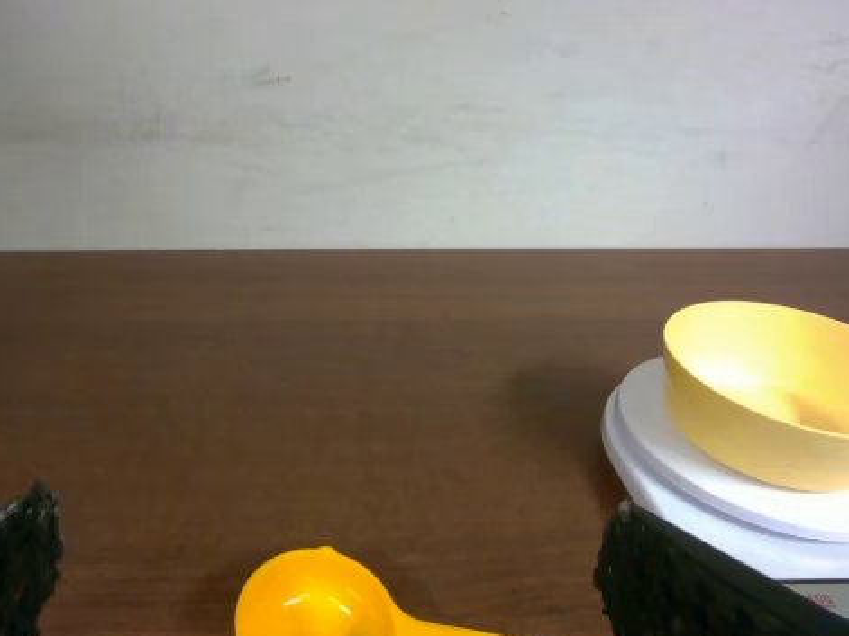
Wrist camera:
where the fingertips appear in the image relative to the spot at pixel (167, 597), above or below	above
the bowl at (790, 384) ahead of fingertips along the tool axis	0.21m
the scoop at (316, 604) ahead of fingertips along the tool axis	0.10m
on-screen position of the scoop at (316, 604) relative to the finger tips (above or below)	below
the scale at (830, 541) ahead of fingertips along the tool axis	0.13m
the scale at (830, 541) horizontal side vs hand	right
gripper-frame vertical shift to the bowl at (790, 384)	0.10m down
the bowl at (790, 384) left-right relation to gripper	right
